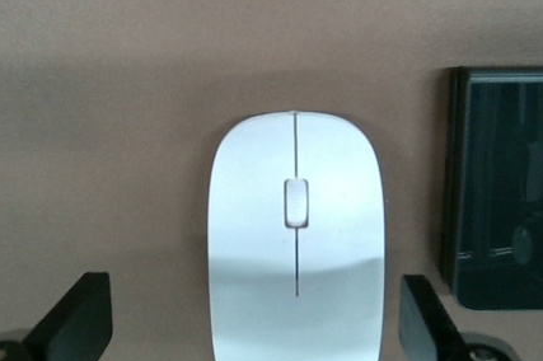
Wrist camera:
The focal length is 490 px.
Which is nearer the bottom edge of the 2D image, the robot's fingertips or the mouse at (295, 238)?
the robot's fingertips
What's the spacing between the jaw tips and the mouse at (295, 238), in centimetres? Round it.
3
